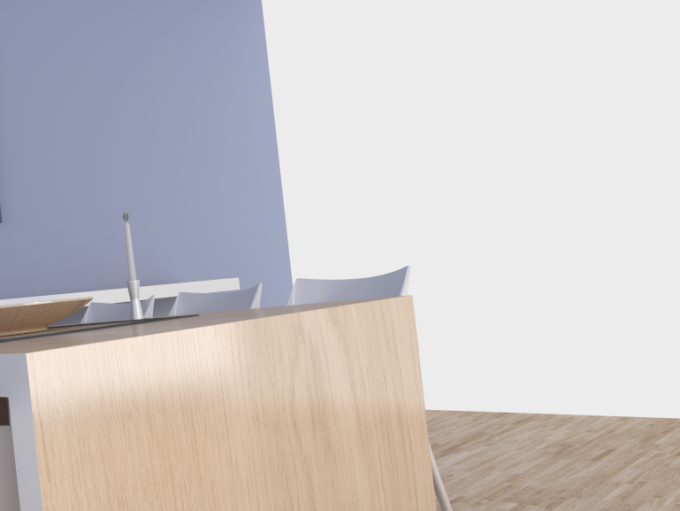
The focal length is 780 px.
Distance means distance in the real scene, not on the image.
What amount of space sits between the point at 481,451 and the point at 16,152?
2503 mm

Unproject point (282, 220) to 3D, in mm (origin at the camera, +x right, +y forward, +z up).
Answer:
(-367, 4977, 224)

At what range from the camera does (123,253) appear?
4033 mm

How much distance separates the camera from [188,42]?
14.9ft

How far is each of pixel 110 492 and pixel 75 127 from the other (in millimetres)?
3022

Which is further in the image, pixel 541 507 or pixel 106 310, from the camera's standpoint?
pixel 106 310

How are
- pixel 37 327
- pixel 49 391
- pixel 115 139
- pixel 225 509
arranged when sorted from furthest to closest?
pixel 115 139
pixel 37 327
pixel 225 509
pixel 49 391

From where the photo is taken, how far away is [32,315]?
2.06m

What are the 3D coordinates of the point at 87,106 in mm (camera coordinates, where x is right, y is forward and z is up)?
(-1288, 3958, 756)

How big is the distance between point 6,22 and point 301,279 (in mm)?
2225

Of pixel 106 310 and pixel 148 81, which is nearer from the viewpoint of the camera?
pixel 106 310

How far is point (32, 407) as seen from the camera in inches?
44.6

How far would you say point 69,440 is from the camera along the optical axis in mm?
1172

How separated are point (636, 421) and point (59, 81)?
317 centimetres

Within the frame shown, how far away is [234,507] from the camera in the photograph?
141 cm

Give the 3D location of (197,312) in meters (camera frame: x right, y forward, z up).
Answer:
(-0.52, 2.81, -0.20)

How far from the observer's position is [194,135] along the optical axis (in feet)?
14.7

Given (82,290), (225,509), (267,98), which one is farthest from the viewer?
(267,98)

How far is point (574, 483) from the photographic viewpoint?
2.68 metres

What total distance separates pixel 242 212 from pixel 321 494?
3.27 meters

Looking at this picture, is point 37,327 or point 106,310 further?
point 106,310

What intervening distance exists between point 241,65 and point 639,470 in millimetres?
3277

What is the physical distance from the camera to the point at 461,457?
3204mm
